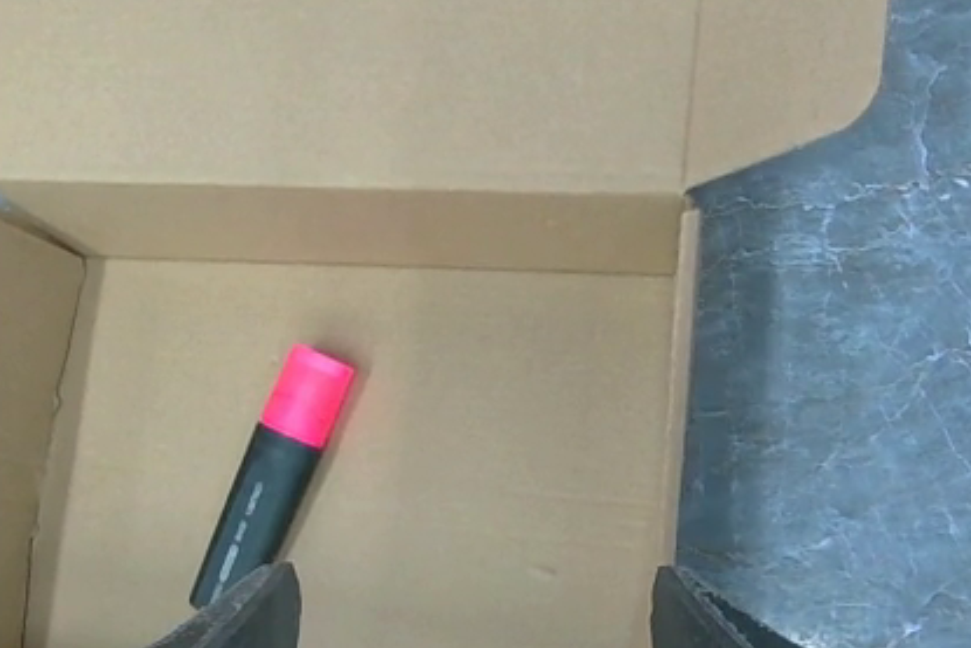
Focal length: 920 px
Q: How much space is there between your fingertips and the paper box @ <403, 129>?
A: Approximately 0.186 meters.
